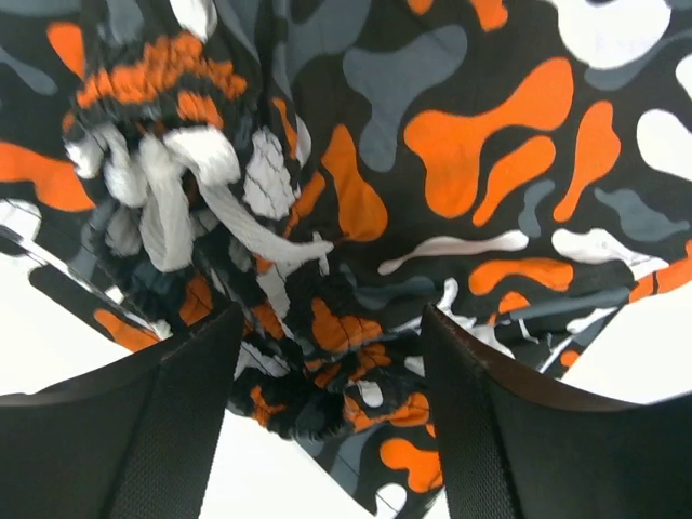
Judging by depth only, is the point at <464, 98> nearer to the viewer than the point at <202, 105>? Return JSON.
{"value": false}
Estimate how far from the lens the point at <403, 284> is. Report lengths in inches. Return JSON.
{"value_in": 6.5}
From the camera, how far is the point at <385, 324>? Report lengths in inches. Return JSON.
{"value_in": 6.5}
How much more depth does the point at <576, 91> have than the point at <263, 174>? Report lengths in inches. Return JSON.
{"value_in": 1.3}
